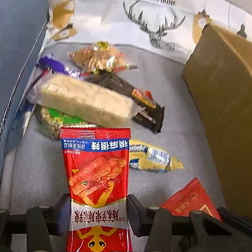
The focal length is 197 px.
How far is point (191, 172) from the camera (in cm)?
24.4
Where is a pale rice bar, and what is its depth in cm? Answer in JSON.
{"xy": [84, 99], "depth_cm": 21.3}
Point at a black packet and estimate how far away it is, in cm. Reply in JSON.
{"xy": [140, 101], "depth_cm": 26.4}
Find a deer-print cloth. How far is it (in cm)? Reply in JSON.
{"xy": [161, 29], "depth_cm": 44.7}
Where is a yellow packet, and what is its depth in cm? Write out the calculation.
Pixel: (153, 157)
Edge pixels: (154, 171), (157, 147)
Apparent size = √((157 − 154)² + (171 − 147)²) = 24 px
Actual size ≈ 2.9 cm
Distance from the camera = focal length × actual size / apparent size = 197 × 2.9 / 24 = 23.8 cm
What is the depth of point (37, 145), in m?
0.238
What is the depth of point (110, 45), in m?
0.286
